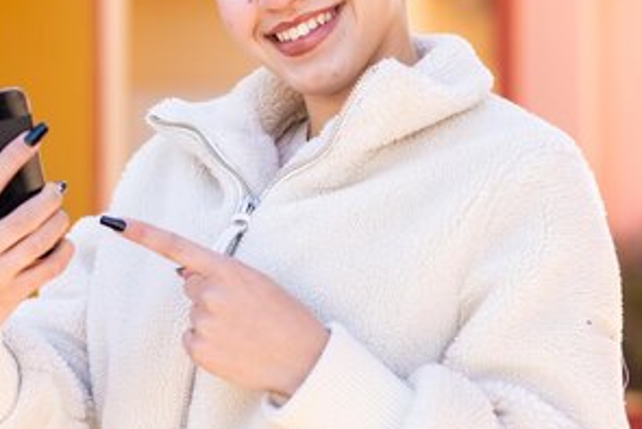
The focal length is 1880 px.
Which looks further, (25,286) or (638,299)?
(638,299)

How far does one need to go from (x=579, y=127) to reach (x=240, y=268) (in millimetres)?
9031

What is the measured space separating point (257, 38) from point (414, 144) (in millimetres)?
179

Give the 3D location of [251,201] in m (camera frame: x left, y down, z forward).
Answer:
(0.07, -0.01, 1.81)

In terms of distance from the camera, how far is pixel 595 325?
1629mm

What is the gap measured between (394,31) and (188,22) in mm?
9486

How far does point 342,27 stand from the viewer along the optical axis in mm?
1748

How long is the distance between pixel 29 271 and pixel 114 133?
542 centimetres

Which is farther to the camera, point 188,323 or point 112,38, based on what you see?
point 112,38

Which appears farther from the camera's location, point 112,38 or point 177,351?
point 112,38

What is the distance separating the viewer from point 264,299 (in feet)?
5.09

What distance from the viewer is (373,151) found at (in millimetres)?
1730

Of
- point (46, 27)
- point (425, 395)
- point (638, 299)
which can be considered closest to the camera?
point (425, 395)

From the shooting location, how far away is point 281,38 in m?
1.76

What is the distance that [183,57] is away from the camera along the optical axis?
1126 centimetres

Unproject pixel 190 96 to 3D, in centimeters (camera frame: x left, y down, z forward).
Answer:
(78, -70, 1119)

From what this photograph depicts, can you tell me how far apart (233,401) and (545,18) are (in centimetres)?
887

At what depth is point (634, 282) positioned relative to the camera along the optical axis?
33.4ft

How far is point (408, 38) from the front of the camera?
6.05 feet

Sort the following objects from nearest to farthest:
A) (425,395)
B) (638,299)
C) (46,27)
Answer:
(425,395) < (46,27) < (638,299)

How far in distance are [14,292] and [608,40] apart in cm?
1016

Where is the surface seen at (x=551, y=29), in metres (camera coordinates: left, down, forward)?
(-1.27, -1.02, 10.38)

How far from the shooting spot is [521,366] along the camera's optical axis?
5.24 feet
